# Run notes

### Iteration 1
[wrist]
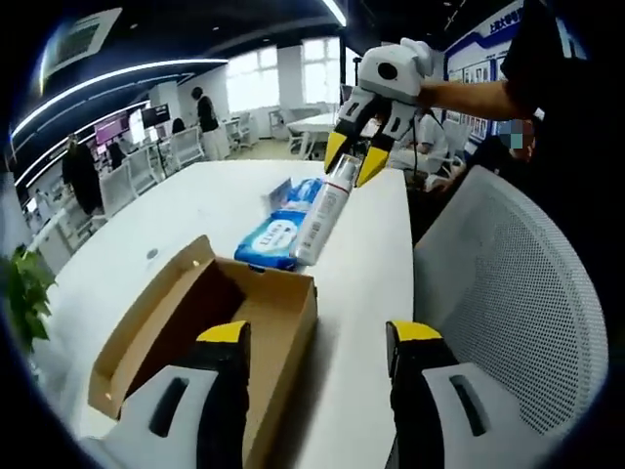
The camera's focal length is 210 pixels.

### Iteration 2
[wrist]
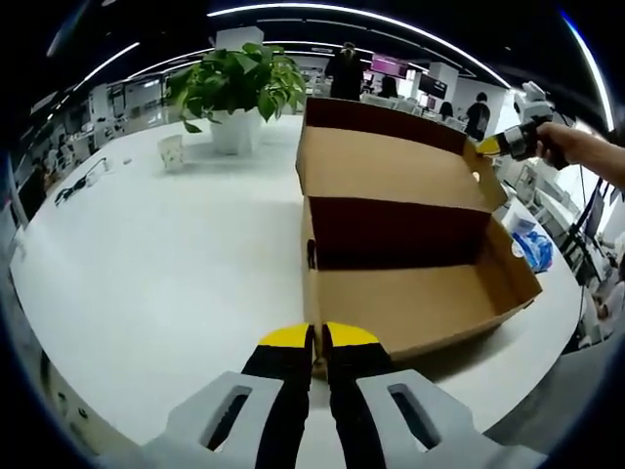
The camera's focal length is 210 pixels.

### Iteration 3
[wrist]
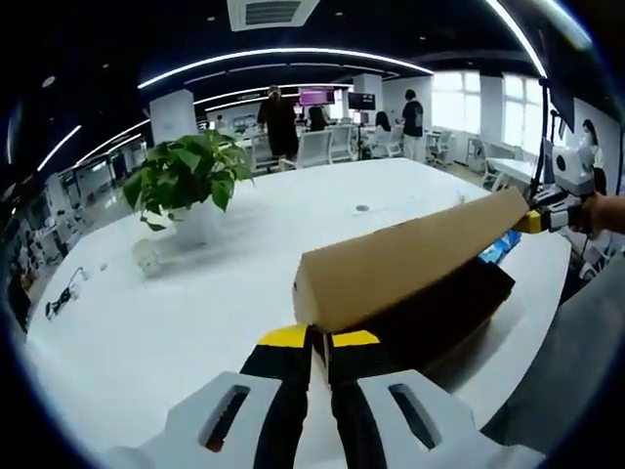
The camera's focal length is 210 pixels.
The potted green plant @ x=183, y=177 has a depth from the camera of 0.361 m.
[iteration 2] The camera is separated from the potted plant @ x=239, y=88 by 0.335 m.
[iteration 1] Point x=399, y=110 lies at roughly 0.200 m from the camera.
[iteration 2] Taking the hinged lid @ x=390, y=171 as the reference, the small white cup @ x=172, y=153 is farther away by 0.140 m.
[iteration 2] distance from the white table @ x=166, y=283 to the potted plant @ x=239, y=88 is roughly 0.391 m
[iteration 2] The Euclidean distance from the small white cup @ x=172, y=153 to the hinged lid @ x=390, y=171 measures 0.475 m.
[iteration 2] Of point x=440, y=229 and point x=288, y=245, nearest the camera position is point x=440, y=229.
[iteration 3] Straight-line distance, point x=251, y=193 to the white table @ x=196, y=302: 0.556 m.
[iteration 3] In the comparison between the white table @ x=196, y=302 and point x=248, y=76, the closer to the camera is the white table @ x=196, y=302.
